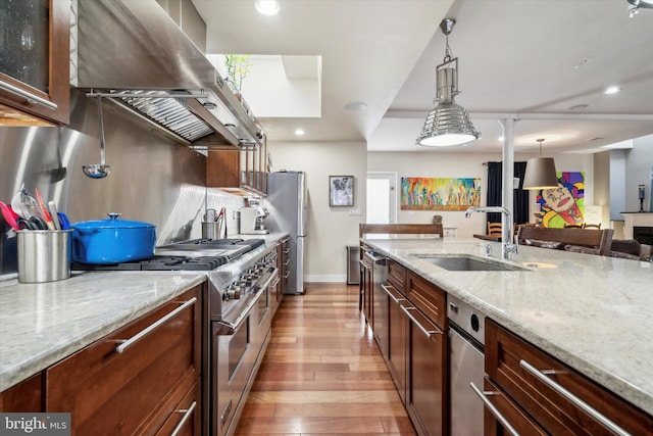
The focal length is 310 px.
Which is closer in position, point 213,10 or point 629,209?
point 213,10

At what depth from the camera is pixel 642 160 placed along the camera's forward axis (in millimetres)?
6586

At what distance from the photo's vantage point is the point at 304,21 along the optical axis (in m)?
2.00

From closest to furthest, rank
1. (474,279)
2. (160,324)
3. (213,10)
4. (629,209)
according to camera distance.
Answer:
(160,324) → (474,279) → (213,10) → (629,209)

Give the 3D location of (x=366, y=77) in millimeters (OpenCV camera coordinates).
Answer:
(365, -1277, 2779)

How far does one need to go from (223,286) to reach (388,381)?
1.42 metres

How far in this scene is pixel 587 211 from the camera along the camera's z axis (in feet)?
23.7

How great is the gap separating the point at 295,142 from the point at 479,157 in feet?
14.8

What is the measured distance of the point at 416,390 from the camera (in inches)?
56.4

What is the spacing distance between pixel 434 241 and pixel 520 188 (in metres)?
5.63

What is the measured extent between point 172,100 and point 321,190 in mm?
3733

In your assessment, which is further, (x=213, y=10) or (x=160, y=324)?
(x=213, y=10)

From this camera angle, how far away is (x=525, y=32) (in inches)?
99.9

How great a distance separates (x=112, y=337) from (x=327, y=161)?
476cm

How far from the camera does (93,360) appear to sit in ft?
1.98

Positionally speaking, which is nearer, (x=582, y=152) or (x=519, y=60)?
(x=519, y=60)

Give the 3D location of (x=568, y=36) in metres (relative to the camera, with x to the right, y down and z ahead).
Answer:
(2.05, -1.53, 2.59)

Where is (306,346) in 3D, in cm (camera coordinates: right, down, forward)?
(-17, 107, 255)

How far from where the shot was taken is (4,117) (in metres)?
0.88

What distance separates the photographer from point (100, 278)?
1036mm

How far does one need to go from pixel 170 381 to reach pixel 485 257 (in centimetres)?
158

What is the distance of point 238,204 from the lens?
12.8ft

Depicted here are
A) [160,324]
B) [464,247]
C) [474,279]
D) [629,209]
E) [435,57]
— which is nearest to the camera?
[160,324]
